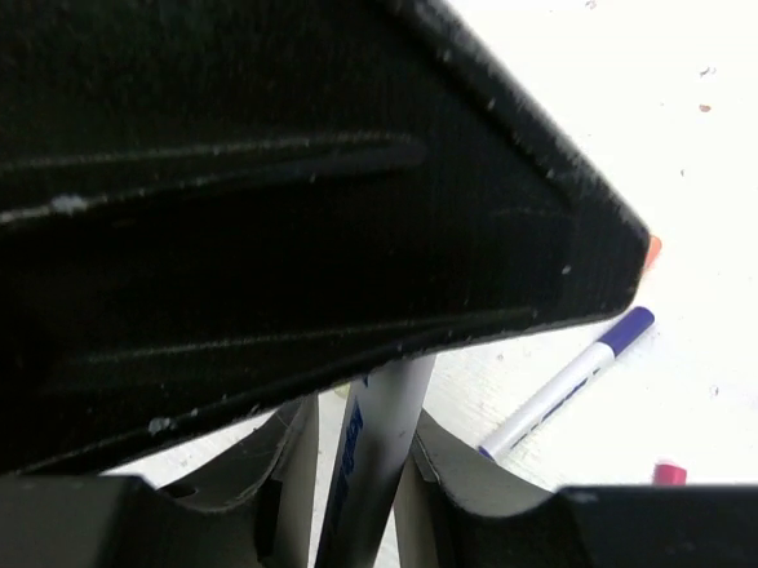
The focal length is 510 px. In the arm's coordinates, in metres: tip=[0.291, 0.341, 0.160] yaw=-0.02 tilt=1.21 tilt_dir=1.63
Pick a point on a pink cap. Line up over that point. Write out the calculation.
Pink cap: pixel (668, 474)
Where the gripper would land: (350, 378)
Error right in the image: about 0.131 m
Error up in the image: about -0.024 m
Image right, in the arm's axes = (cos(yaw), sin(yaw)) = (cos(-0.02), sin(-0.02)) = (1.000, -0.020)
Image up, in the arm's axes = (-sin(yaw), cos(yaw)) = (0.020, 1.000)
Move = error right * image right + error up * image up = 0.131 * (1.000, -0.020) + (-0.024) * (0.020, 1.000) = (0.131, -0.027) m
Goal = tip + move = (0.291, 0.341) + (0.131, -0.027) = (0.422, 0.314) m
Distance to move = sqrt(0.131^2 + (-0.027)^2) = 0.134 m
Lined up before the move (within 0.02 m)? 0.134 >= 0.02, so no
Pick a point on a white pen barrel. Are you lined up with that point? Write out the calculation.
White pen barrel: pixel (386, 399)
Where the gripper would land: (350, 378)
Error right in the image: about 0.019 m
Error up in the image: about -0.016 m
Image right, in the arm's axes = (cos(yaw), sin(yaw)) = (cos(-0.02), sin(-0.02)) = (1.000, -0.020)
Image up, in the arm's axes = (-sin(yaw), cos(yaw)) = (0.020, 1.000)
Move = error right * image right + error up * image up = 0.019 * (1.000, -0.020) + (-0.016) * (0.020, 1.000) = (0.019, -0.016) m
Goal = tip + move = (0.291, 0.341) + (0.019, -0.016) = (0.310, 0.325) m
Distance to move = sqrt(0.019^2 + (-0.016)^2) = 0.025 m
Lined up (within 0.02 m)? 0.025 >= 0.02, so no
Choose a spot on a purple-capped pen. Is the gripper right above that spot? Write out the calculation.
Purple-capped pen: pixel (612, 342)
Where the gripper would land: (350, 378)
Error right in the image: about 0.113 m
Error up in the image: about 0.043 m
Image right, in the arm's axes = (cos(yaw), sin(yaw)) = (cos(-0.02), sin(-0.02)) = (1.000, -0.020)
Image up, in the arm's axes = (-sin(yaw), cos(yaw)) = (0.020, 1.000)
Move = error right * image right + error up * image up = 0.113 * (1.000, -0.020) + 0.043 * (0.020, 1.000) = (0.114, 0.041) m
Goal = tip + move = (0.291, 0.341) + (0.114, 0.041) = (0.405, 0.382) m
Distance to move = sqrt(0.114^2 + 0.041^2) = 0.121 m
Lined up (within 0.02 m)? 0.121 >= 0.02, so no
